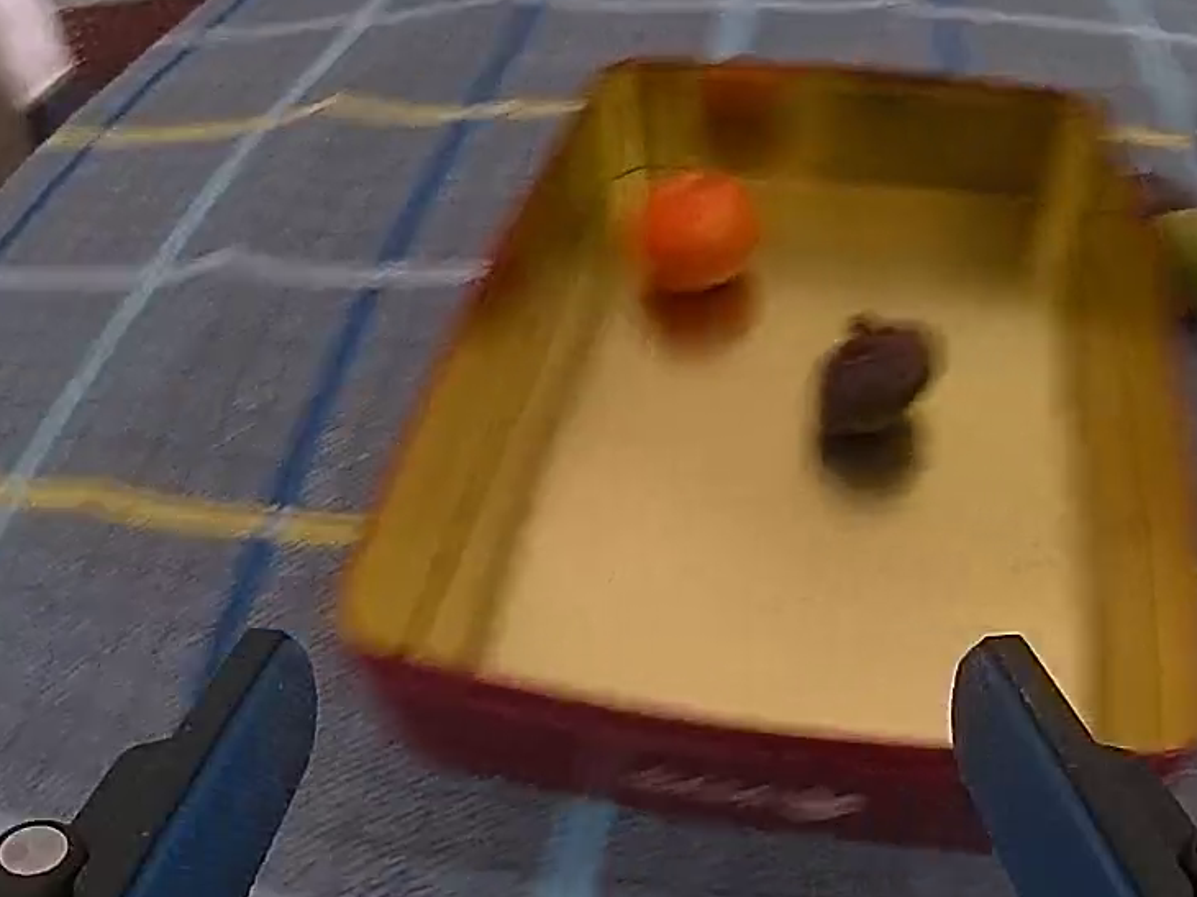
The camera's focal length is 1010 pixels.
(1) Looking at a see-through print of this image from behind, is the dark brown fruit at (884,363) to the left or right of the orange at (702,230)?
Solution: left
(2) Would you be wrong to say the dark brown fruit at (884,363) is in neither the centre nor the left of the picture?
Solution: no
